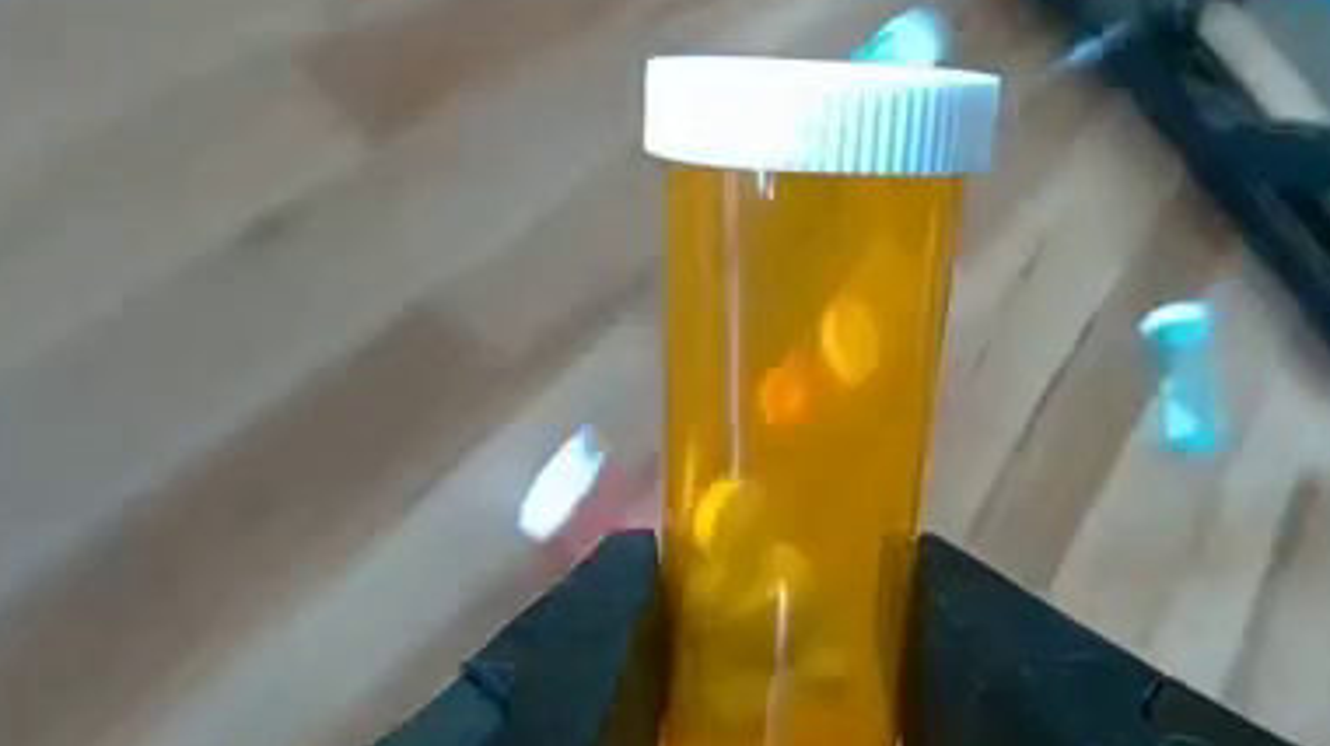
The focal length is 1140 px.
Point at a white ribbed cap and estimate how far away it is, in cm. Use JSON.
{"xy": [740, 113], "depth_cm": 8.4}
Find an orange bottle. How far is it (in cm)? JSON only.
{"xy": [817, 152], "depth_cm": 8.4}
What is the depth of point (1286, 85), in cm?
63.0
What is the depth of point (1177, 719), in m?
0.069
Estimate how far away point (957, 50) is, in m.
0.519
